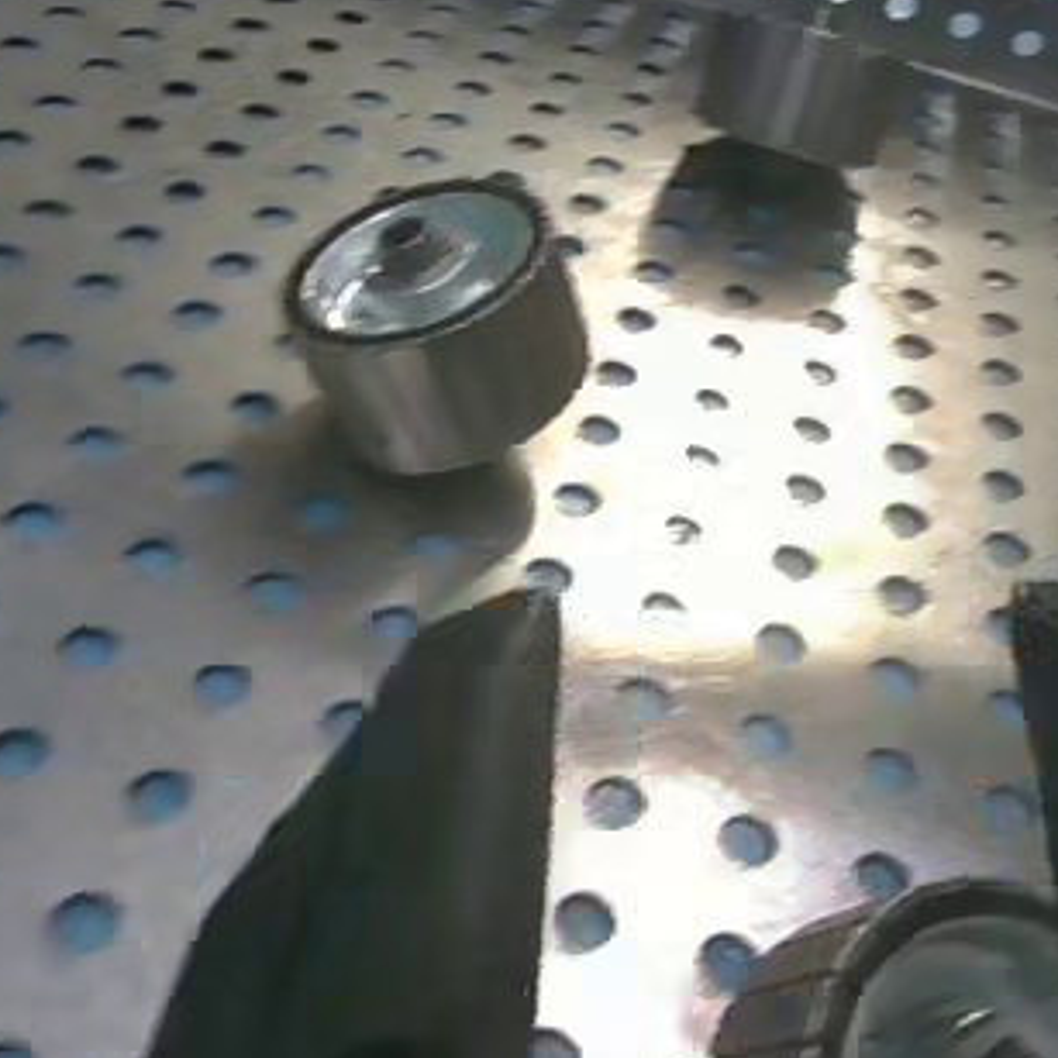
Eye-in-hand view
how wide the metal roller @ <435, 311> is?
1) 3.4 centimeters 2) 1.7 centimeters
1)
